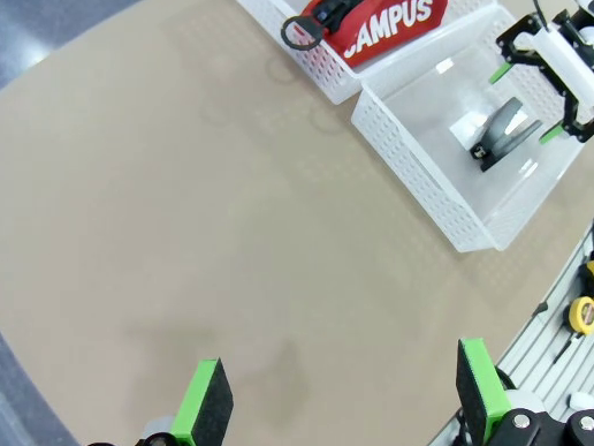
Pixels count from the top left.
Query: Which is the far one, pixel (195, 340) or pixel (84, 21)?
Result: pixel (84, 21)
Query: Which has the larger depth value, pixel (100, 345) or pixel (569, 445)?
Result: pixel (100, 345)
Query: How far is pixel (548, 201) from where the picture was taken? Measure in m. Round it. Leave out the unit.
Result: 0.49
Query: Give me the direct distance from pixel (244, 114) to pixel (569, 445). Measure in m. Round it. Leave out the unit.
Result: 0.41
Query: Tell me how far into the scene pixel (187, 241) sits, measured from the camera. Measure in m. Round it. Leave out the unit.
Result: 0.38
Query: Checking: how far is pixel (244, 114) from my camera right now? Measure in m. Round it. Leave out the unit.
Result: 0.43
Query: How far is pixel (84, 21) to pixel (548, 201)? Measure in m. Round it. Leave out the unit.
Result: 1.74
